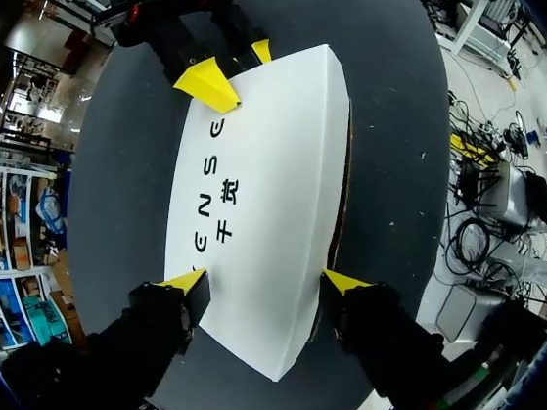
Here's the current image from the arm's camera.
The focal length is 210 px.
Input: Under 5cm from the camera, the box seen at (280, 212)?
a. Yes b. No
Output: b
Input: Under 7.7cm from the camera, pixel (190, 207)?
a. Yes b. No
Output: b
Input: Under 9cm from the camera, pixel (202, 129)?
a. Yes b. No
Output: b
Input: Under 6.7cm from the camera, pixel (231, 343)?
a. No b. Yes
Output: a
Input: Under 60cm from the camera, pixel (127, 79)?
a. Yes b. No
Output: a
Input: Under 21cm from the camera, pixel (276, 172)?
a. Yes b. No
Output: a
